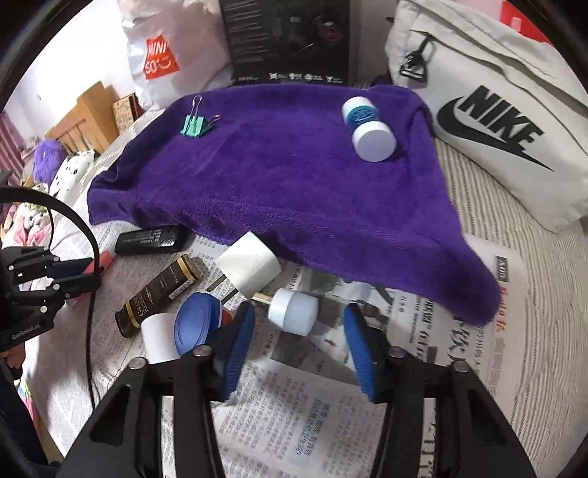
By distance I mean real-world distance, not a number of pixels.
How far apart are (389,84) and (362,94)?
0.405ft

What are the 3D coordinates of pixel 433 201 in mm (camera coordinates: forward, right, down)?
(125, 87, -31)

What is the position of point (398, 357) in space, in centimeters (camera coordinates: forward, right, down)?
(7.0, 3.6, 3.9)

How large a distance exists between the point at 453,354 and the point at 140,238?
245 millimetres

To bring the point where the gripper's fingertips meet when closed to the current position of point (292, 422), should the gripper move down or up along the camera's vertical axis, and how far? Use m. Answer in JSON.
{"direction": "down", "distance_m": 0.057}

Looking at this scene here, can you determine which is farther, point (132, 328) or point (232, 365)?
point (132, 328)

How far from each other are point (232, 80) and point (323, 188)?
13.66 inches

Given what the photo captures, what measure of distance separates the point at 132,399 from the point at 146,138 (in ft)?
0.97

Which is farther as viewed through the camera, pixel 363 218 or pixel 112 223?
pixel 112 223

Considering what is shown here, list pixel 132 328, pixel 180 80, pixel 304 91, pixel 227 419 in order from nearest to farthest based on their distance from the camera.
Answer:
1. pixel 227 419
2. pixel 132 328
3. pixel 304 91
4. pixel 180 80

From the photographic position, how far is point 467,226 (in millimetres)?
151

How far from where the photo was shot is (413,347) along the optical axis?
0.11 meters

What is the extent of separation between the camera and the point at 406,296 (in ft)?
0.42

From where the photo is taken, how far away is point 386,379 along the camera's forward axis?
0.211 feet

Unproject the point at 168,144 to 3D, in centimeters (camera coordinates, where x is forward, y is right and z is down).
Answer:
(23.9, -17.3, -14.0)

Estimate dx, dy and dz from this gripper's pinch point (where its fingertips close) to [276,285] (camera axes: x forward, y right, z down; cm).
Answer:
(1.1, -1.5, -1.4)

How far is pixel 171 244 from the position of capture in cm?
15.0

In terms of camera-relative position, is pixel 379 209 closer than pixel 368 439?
No

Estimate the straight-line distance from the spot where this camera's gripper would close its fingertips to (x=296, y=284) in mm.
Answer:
18

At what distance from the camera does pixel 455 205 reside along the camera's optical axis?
6.43 inches

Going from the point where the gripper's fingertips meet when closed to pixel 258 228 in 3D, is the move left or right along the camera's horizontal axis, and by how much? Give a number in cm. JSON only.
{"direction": "left", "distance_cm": 2.4}

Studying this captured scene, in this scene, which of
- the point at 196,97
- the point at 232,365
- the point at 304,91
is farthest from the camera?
the point at 196,97

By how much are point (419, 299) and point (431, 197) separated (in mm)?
67

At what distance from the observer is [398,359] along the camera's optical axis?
6.9 centimetres

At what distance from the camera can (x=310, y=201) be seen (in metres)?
0.17

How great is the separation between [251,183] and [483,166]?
0.25 metres

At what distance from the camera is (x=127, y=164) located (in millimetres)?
200
